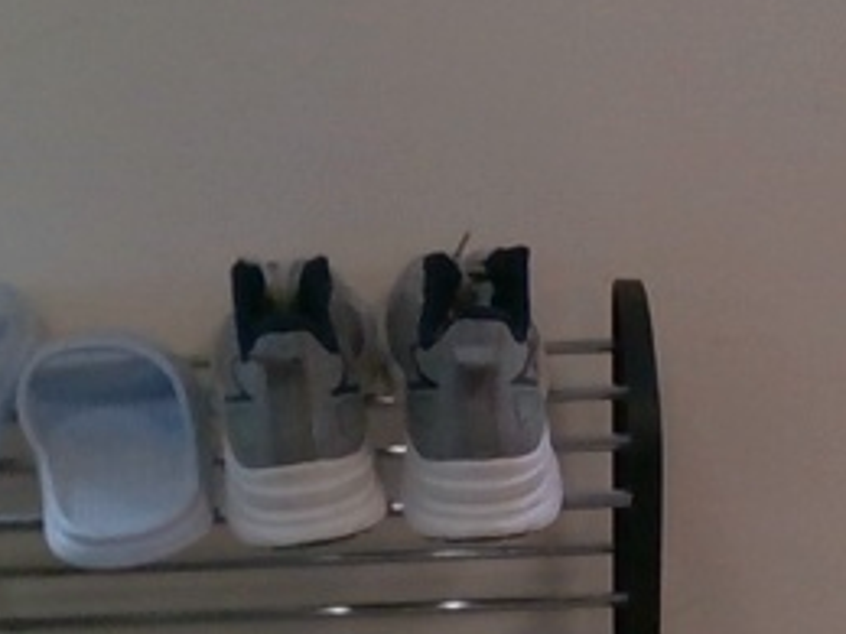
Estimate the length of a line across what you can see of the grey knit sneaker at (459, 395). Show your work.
True span ≈ 7.3 cm
Opposite edges: (406, 400), (542, 388)
Span in pixels = √((542 - 406)² + (400 - 388)²) = 137 px
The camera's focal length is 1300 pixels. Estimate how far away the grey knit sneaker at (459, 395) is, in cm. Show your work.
Distance from the camera = focal length · true span / span in pixels = 1300 · 7.3 / 137 = 69.3 cm
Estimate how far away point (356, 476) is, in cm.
70.2
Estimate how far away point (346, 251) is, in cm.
76.8
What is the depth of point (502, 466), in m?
0.699
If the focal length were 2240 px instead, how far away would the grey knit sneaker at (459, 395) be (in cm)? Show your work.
Distance from the camera = focal length · true span / span in pixels = 2240 · 7.3 / 137 = 119.4 cm
